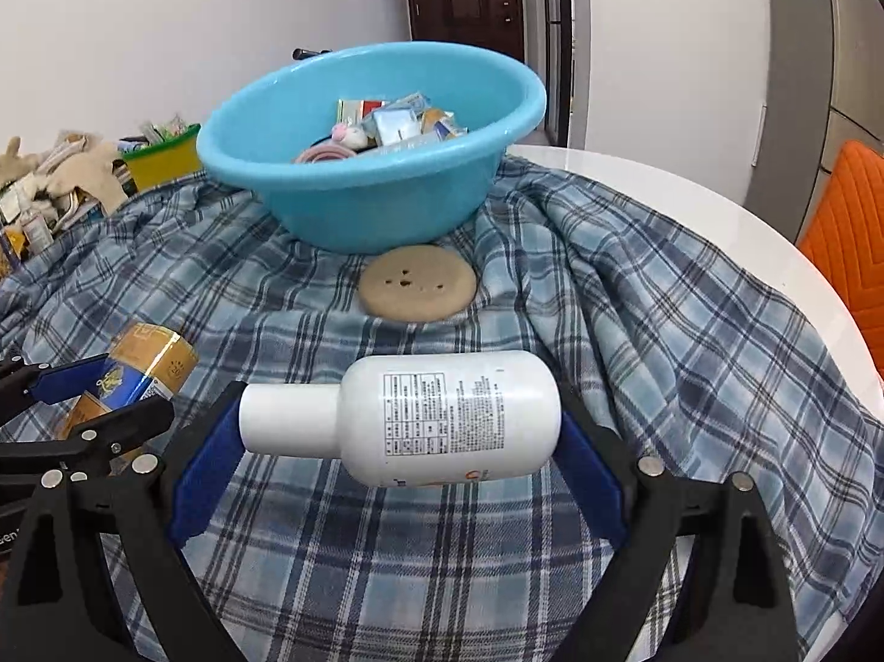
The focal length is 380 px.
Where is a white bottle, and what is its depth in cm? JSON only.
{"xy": [442, 418], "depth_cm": 8.8}
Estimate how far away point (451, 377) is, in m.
0.095
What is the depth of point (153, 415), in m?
0.135
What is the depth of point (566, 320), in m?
0.209
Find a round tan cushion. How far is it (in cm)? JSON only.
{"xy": [412, 283], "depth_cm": 25.8}
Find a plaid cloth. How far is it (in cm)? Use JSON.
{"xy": [678, 349], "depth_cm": 19.4}
